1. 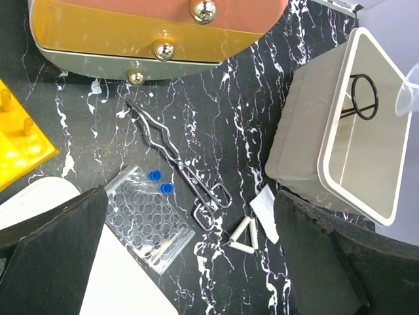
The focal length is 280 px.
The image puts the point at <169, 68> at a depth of 355 mm.
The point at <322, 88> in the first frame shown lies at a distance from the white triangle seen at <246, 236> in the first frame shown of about 284 mm.
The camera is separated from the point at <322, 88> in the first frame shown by 486 mm.
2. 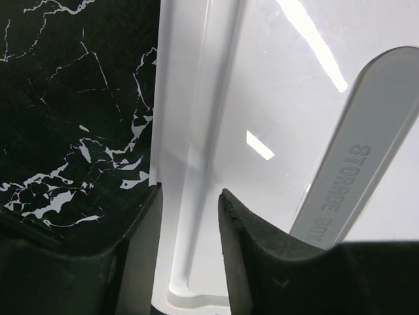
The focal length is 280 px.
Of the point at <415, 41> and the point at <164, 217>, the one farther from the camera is the point at <164, 217>.
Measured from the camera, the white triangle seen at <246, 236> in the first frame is 501 mm away.
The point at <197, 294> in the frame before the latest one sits 439 mm from the camera.
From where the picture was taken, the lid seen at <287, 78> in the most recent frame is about 133 mm away.
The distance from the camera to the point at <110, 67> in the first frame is 321 mm.
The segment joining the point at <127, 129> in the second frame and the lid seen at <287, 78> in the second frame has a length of 89 mm.
